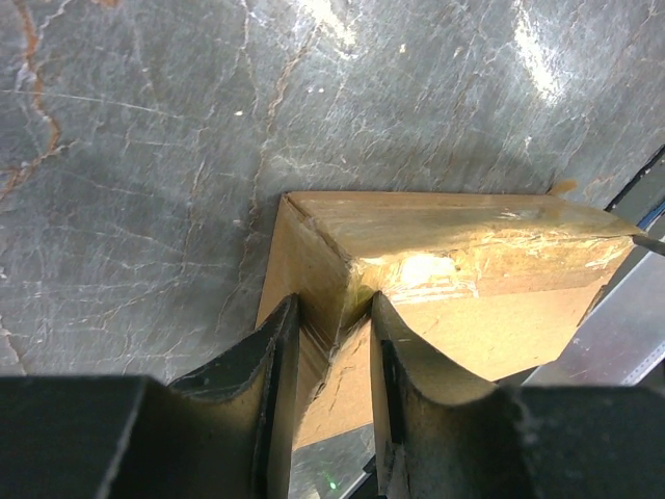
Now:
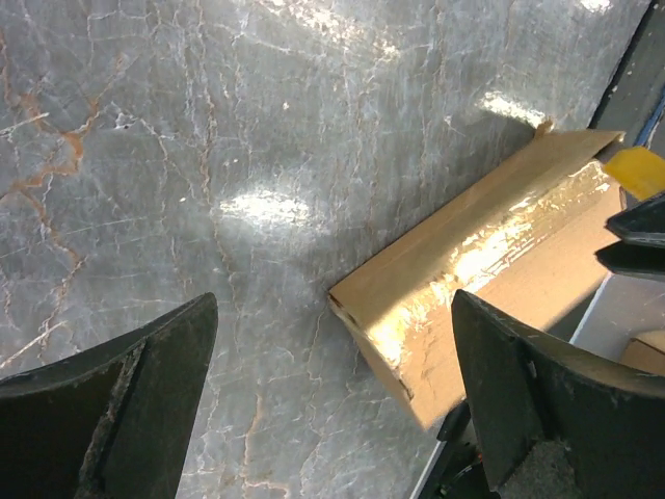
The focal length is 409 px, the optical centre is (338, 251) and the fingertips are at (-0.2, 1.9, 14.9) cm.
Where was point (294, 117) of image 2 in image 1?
[403, 68]
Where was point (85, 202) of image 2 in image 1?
[108, 59]
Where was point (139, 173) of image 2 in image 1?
[201, 51]
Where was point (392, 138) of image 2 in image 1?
[475, 138]
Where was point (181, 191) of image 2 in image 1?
[242, 102]
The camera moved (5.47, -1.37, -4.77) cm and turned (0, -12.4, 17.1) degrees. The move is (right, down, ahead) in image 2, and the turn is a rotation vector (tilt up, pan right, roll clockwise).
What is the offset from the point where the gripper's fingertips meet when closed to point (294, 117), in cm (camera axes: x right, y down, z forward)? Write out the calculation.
Match in image 1: (403, 68)
Lens distortion: small
With the camera's turn undone = (403, 68) rotated by (0, 12.4, -17.1) degrees = (436, 35)
Parallax in x = 436 - 294 = 142 px
Pixels from centre = 436 - 338 = 98 px
Depth = (focal length * move right - pixels from centre * move ahead) / parallax = (409 * 5.47 - 98 * (-4.77)) / 142 = (2237.23 - (-467.46)) / 142 = 2704.69 / 142 = 19.0 cm
Right of the camera = (x - centre x) * depth / focal length = (294 - 338) * 19.0 / 409 = -2.0 cm
Down from the camera = (y - centre y) * depth / focal length = (117 - 251) * 19.0 / 409 = -6.2 cm
From the fingertips = (right, down, depth) - fingertips = (-2.0, -6.2, 19.0) - (-0.2, 1.9, 14.9) = (-1.8, -8.1, 4.1) cm
Is that point where the fingertips would close? no
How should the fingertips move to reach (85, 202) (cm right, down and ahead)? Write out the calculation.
Match in image 1: (108, 59)
Lens distortion: small
With the camera's turn undone = (108, 59) rotated by (0, 12.4, -17.1) degrees = (172, 134)
Parallax in x = 172 - 85 = 87 px
Pixels from centre = 172 - 338 = -166 px
Depth = (focal length * move right - pixels from centre * move ahead) / parallax = (409 * 5.47 - (-166) * (-4.77)) / 87 = (2237.23 - 791.82) / 87 = 1445.41 / 87 = 16.6 cm
Right of the camera: about -10.4 cm
Down from the camera: about -2.0 cm
From the fingertips = (right, down, depth) - fingertips = (-10.4, -2.0, 16.6) - (-0.2, 1.9, 14.9) = (-10.2, -3.9, 1.7) cm
Is that point where the fingertips would close? no
